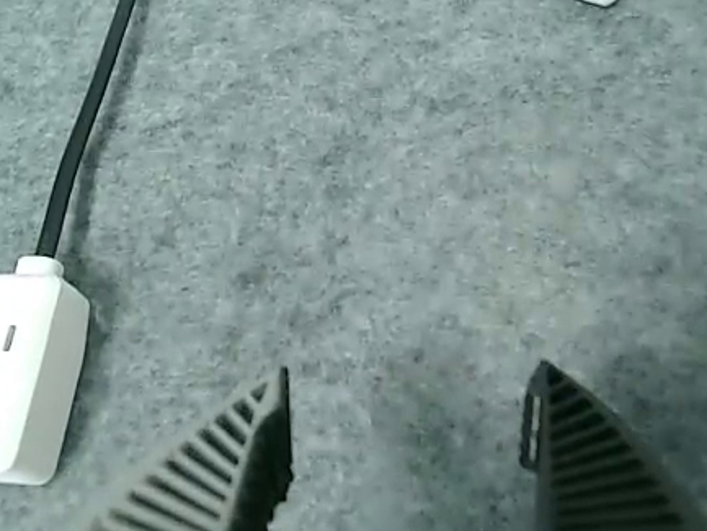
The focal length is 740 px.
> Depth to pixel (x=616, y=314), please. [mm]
Around 161 millimeters.
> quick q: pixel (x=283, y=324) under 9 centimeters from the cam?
no
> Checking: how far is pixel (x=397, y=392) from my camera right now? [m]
0.161 meters or so.
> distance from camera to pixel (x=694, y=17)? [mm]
I'd say 186 millimeters.
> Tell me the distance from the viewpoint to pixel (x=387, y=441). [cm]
Roughly 15.8 centimeters from the viewpoint.
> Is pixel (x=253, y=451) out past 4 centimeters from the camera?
yes
